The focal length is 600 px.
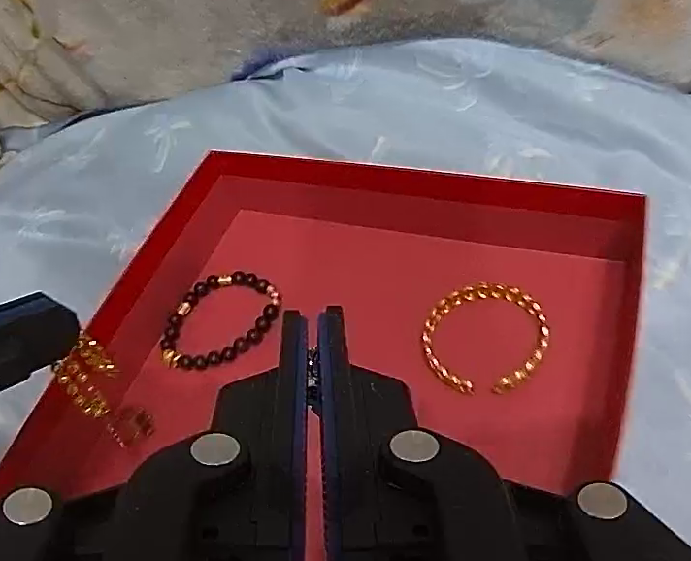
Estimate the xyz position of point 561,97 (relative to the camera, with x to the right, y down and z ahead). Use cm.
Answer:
(12.6, -10.1, 32.0)

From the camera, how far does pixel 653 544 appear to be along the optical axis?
0.064 m

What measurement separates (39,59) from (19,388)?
317 mm

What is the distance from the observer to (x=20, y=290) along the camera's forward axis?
0.383 metres

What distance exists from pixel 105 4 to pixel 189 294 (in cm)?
24.7

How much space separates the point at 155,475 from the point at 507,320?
0.229 meters

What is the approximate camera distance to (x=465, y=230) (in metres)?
0.309

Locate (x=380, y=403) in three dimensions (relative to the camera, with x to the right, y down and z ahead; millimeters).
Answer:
(6, 20, 97)

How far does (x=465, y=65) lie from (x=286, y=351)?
28.5 cm

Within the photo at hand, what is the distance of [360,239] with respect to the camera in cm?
33.4

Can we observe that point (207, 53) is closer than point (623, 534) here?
No

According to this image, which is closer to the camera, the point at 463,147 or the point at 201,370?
the point at 201,370

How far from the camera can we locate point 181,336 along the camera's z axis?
322 millimetres

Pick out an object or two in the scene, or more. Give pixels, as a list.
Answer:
- tray [618, 364]
- gold chain [91, 398]

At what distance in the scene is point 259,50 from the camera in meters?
0.416

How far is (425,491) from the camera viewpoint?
77mm

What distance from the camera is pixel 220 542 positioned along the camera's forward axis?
72 millimetres

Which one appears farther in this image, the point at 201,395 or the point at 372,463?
the point at 201,395
